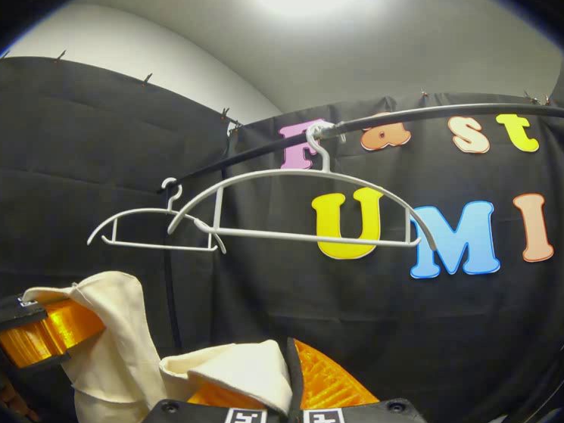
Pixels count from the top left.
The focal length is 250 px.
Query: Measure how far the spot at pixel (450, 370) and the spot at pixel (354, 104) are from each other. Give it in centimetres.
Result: roughly 144.6 centimetres
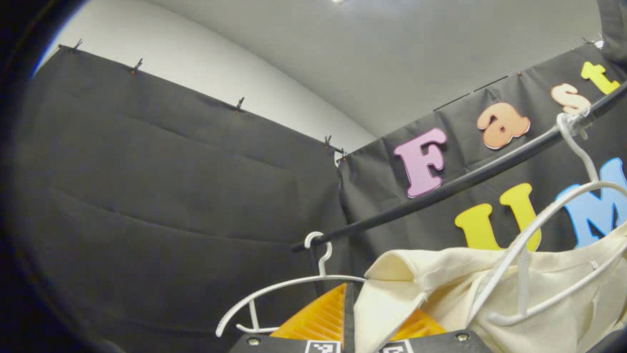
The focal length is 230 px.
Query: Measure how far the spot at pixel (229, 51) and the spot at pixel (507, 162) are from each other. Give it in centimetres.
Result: roughly 189.7 centimetres
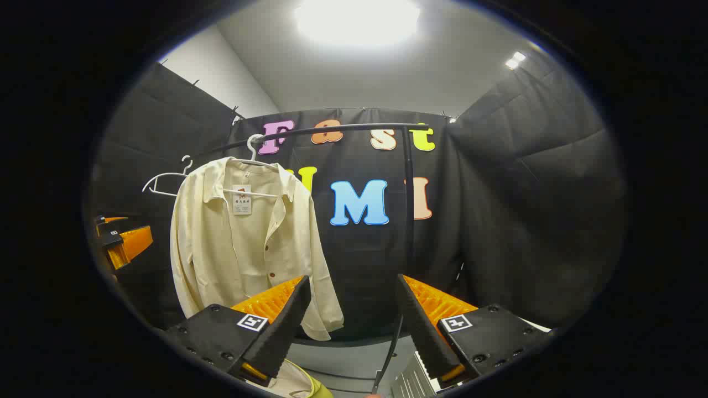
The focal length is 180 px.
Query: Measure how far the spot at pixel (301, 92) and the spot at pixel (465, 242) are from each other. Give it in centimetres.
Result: roughly 314.2 centimetres
